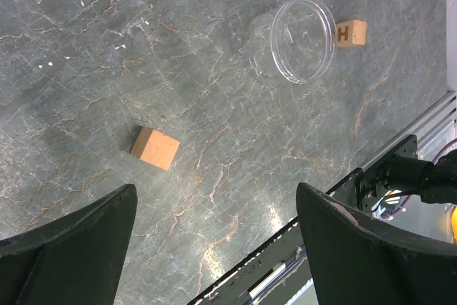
> Along the viewing direction, how far away is the small wooden cube located at (155, 147)? [cm] Digits only.
24.3
> Quick check: width of the small wooden cube located at (155, 147)? [cm] Digits only.
3.8
